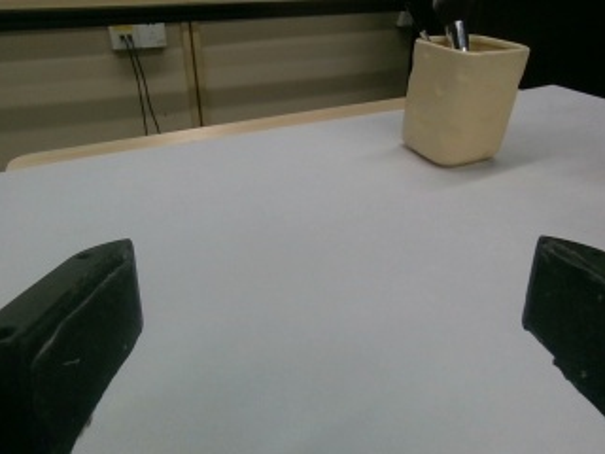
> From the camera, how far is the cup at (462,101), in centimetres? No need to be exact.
37
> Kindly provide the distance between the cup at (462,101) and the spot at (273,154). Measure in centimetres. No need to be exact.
19
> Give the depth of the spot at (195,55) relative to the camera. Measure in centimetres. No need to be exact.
143
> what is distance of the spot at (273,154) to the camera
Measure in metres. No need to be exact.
0.43
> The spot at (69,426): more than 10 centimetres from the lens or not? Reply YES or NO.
NO.
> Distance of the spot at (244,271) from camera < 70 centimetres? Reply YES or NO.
YES.
